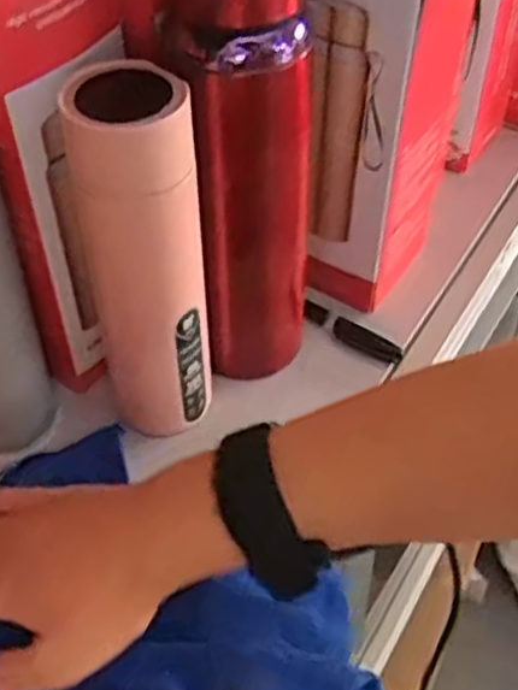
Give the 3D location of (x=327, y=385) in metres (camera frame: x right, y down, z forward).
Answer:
(0.047, 0.027, 0.596)

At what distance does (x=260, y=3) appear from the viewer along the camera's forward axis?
1.281ft

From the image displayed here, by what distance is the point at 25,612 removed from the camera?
413mm

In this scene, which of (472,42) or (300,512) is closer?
(300,512)

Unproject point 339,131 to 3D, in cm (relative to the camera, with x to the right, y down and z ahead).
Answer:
(5.1, -13.4, 52.4)

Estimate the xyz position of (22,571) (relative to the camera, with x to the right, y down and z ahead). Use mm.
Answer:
(-115, 109, 422)

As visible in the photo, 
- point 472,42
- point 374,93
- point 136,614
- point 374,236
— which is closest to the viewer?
point 136,614

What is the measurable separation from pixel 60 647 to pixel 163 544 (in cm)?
6.5

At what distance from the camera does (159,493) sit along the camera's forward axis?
16.38 inches

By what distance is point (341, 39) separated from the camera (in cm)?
47.6

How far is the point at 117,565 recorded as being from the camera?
40.1 cm

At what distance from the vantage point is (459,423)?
0.354 meters

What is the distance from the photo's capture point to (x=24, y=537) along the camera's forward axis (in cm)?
43.0

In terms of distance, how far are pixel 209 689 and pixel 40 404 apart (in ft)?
0.659

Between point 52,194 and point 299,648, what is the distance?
0.272 metres

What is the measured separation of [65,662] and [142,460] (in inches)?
6.17

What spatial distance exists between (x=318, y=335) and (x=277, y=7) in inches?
10.44

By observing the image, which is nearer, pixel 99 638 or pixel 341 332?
pixel 99 638

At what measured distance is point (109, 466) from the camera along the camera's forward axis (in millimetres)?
529

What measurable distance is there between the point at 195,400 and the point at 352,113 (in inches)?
8.00

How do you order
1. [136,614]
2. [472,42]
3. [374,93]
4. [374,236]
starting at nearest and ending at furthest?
[136,614]
[374,93]
[374,236]
[472,42]

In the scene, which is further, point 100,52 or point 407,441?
point 100,52

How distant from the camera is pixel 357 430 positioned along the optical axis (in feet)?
1.224
